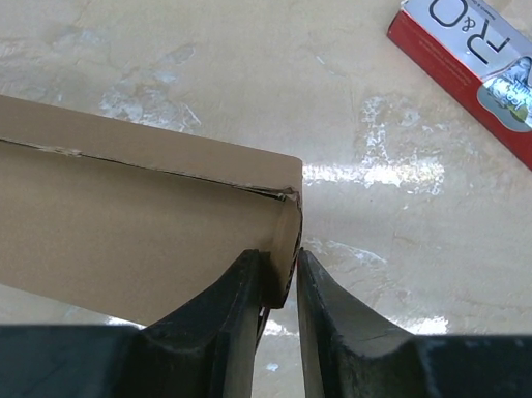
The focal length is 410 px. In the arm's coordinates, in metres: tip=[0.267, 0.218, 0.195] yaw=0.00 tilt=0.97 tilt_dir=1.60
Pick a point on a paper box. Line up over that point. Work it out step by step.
Paper box: pixel (453, 35)
Going straight down, the gripper lands at: (275, 258)
Gap right in the image ≈ 0.122 m
Gap up in the image ≈ 0.157 m
Image right, in the arm's axes = (cos(yaw), sin(yaw)) = (cos(0.00), sin(0.00)) = (1.000, 0.000)
Image up, in the arm's axes = (-sin(yaw), cos(yaw)) = (0.000, 1.000)
Move = gap right × image right + gap up × image up = 0.122 × (1.000, 0.000) + 0.157 × (0.000, 1.000) = (0.122, 0.157) m
New position = tip + move = (0.267, 0.218) + (0.122, 0.157) = (0.389, 0.375) m
Length of the move = √(0.122² + 0.157²) = 0.199 m
Lined up to begin with (within 0.02 m)? 0.199 ≥ 0.02, so no
